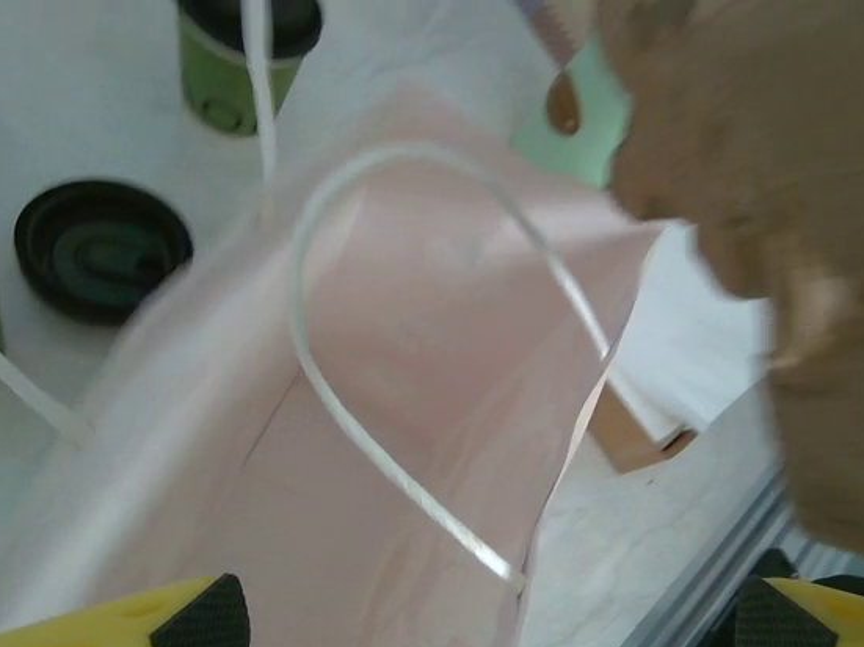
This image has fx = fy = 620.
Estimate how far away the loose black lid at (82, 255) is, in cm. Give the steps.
Real size ~ 9.0 cm
Edge pixels: (39, 297), (150, 192)
Apparent size = sqrt((150 - 39)**2 + (297 - 192)**2) = 153 px
Depth = focal length * real size / apparent size = 620 * 9.0 / 153 = 36.5 cm
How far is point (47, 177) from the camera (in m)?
0.39
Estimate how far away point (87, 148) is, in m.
0.40
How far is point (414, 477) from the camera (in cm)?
41.3
